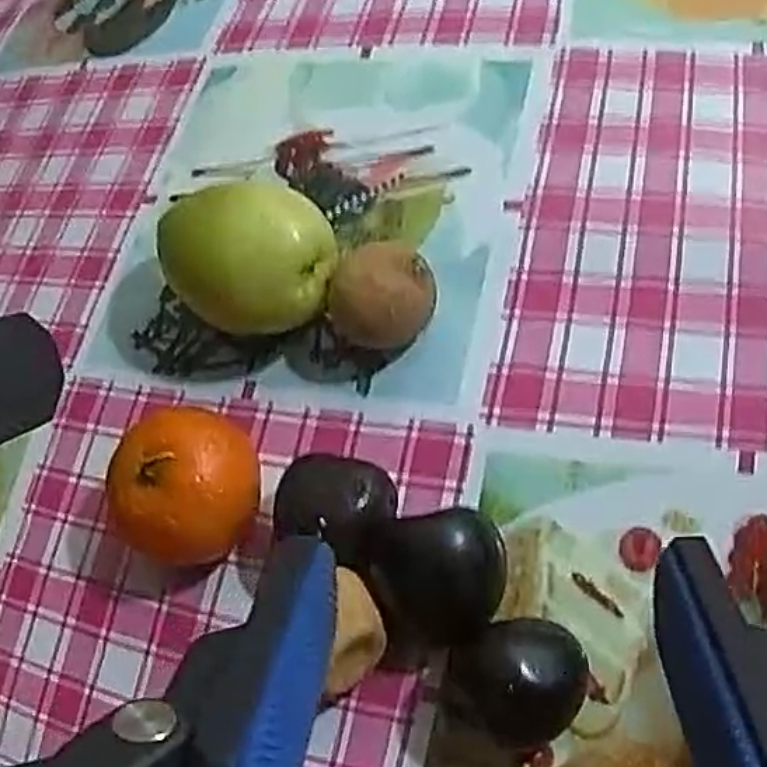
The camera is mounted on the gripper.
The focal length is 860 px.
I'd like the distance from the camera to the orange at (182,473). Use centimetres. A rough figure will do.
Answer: ~18 cm
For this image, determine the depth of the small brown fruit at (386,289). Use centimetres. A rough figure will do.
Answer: ~20 cm
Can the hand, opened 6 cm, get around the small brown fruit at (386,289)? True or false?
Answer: true
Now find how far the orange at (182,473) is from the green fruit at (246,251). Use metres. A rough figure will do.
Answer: ~0.05 m
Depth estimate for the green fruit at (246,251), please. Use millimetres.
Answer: ~196 mm
